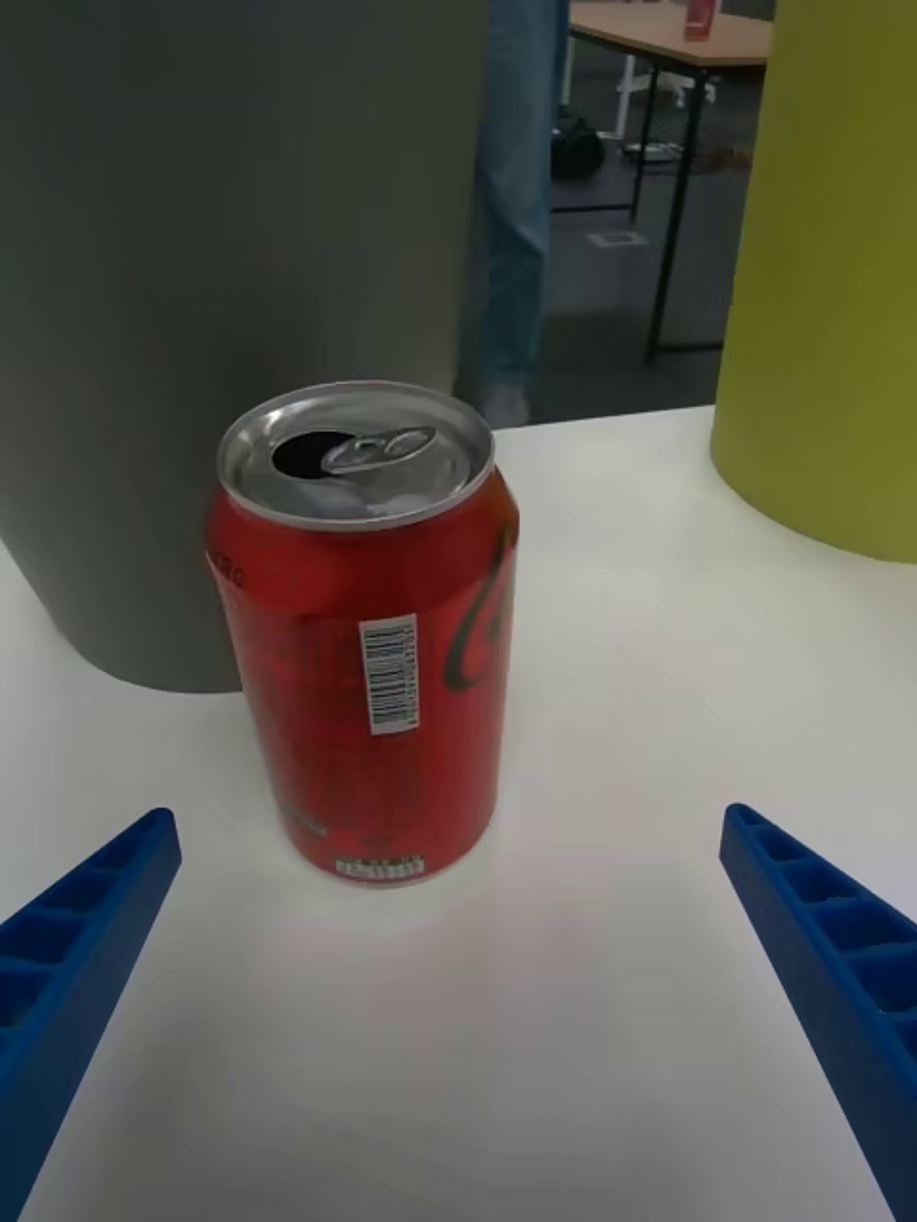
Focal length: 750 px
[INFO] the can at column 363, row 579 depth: 13 centimetres
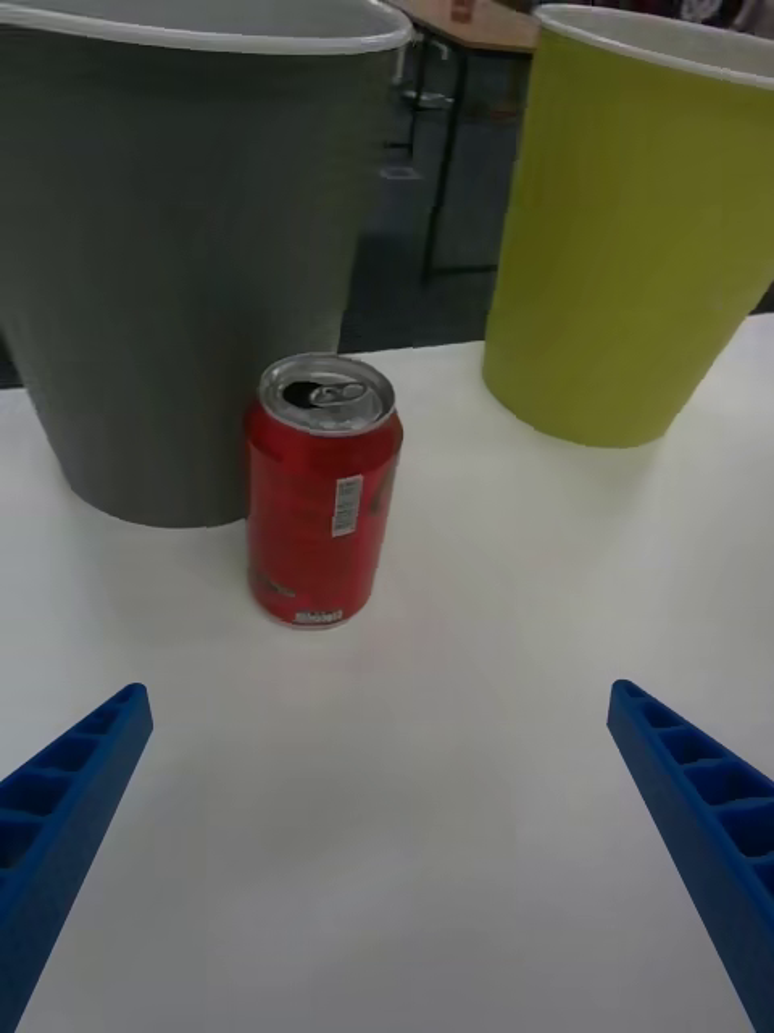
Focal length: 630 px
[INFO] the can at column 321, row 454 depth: 24 centimetres
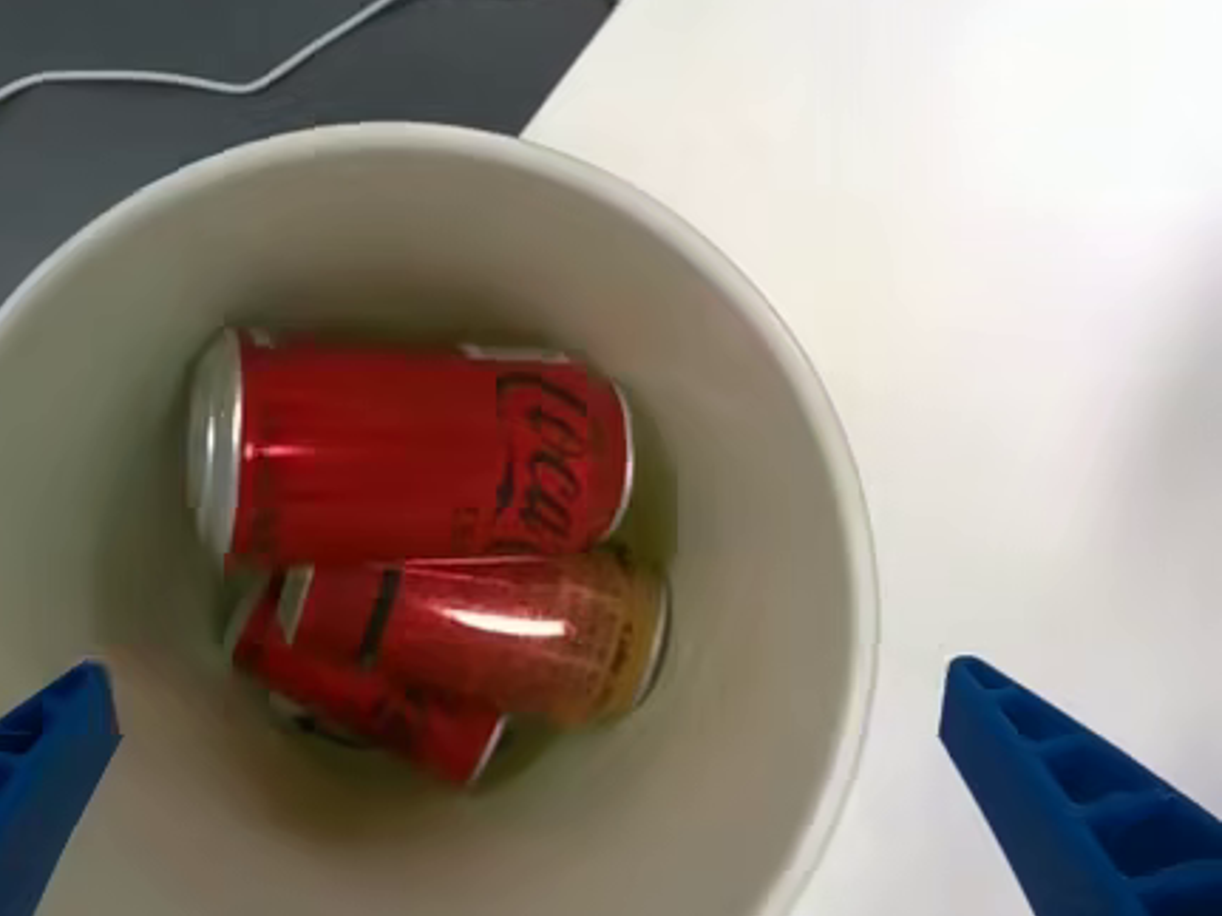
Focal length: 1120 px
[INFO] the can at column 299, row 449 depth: 29 centimetres
